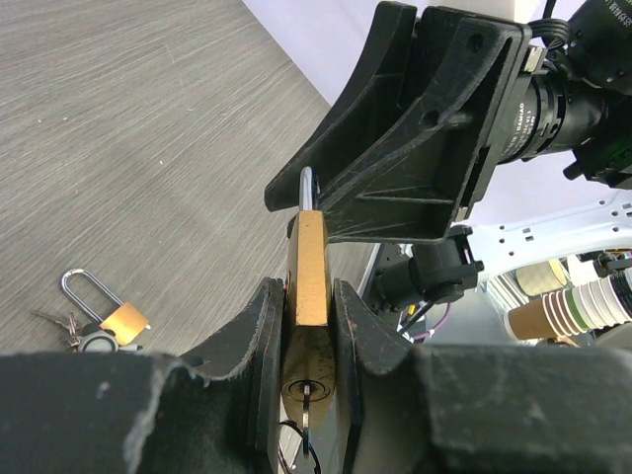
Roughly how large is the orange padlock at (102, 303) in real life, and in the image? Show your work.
True size ≈ 7.5 cm
Endpoints: (66, 272), (138, 335)
Size in the image = √((138 - 66)² + (335 - 272)²) = 96 px
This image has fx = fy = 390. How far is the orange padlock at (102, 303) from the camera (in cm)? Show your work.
Depth = focal length · true size / size in the image = 390 · 7.5 / 96 = 30.5 cm
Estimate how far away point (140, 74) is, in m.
0.433
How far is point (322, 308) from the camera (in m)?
0.106
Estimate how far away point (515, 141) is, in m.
0.203
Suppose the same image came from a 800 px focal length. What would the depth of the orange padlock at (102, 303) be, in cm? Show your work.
Depth = focal length · true size / size in the image = 800 · 7.5 / 96 = 62.5 cm
